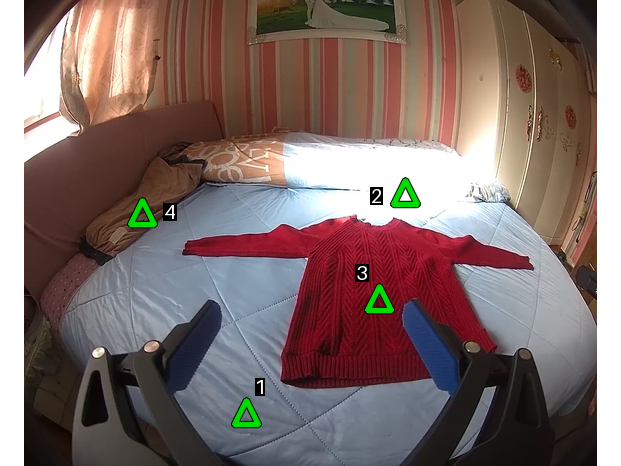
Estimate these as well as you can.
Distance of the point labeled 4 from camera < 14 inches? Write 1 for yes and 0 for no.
0

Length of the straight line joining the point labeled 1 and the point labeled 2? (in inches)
39.4 inches

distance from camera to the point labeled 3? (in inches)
17.9 inches

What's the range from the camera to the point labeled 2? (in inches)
37.3 inches

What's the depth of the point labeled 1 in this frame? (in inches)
10.3 inches

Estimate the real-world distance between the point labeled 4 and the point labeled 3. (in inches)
38.2 inches

